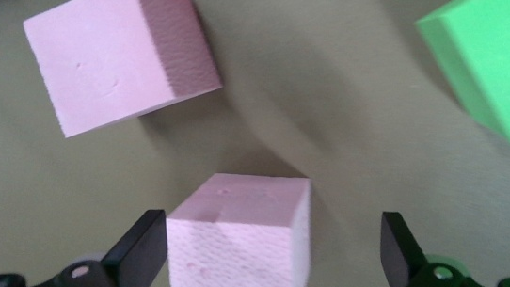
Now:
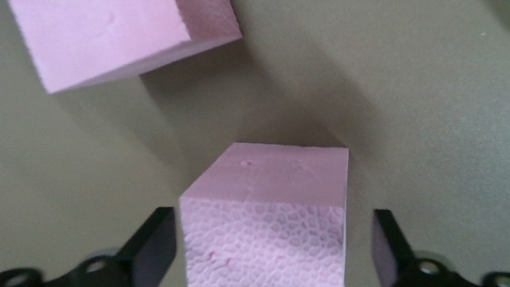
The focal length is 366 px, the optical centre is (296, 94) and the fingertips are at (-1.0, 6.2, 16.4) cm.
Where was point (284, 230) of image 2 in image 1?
[246, 246]
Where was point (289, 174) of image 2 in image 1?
[255, 200]
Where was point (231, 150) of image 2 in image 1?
[211, 180]
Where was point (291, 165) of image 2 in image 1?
[258, 192]
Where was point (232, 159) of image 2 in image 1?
[211, 188]
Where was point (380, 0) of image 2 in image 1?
[331, 59]
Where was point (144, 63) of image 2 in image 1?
[141, 112]
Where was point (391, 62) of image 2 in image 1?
[342, 108]
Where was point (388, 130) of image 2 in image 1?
[342, 163]
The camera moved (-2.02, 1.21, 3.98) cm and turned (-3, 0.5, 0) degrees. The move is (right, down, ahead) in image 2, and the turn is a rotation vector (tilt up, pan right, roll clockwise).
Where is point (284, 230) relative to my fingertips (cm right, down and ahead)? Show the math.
Same point in image 1: (246, 246)
Lens distortion: small
With the camera's turn undone = (246, 246) rotated by (3, -0.5, 0) degrees = (244, 224)
Disparity in x = 244 - 284 = -40 px
Pixels from centre = 244 - 296 = -52 px
Depth = (focal length · move right - pixels from centre · move ahead) / disparity = (366 · (-2.02) - (-52) · 3.98) / (-40) = (-739.32 - (-206.96)) / (-40) = -532.36 / (-40) = 13.3 cm
Right of the camera = (x - centre x) · depth / focal length = (284 - 296) · 13.3 / 366 = -0.4 cm
Down from the camera = (y - centre y) · depth / focal length = (230 - 94) · 13.3 / 366 = 4.9 cm
Offset = (right, down, depth) - fingertips = (-0.4, 4.9, 13.3) - (-1.0, 6.2, 16.4) = (0.6, -1.3, -3.1) cm
Would the fingertips close on that exact spot? maybe
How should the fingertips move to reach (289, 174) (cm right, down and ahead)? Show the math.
Same point in image 1: (255, 200)
Lens distortion: small
With the camera's turn undone = (255, 200) rotated by (3, -0.5, 0) degrees = (252, 180)
Disparity in x = 252 - 289 = -37 px
Pixels from centre = 252 - 296 = -44 px
Depth = (focal length · move right - pixels from centre · move ahead) / disparity = (366 · (-2.02) - (-44) · 3.98) / (-37) = (-739.32 - (-175.12)) / (-37) = -564.2 / (-37) = 15.2 cm
Right of the camera = (x - centre x) · depth / focal length = (289 - 296) · 15.2 / 366 = -0.3 cm
Down from the camera = (y - centre y) · depth / focal length = (174 - 94) · 15.2 / 366 = 3.3 cm
Offset = (right, down, depth) - fingertips = (-0.3, 3.3, 15.2) - (-1.0, 6.2, 16.4) = (0.7, -2.9, -1.2) cm
Would the fingertips close on that exact spot? no
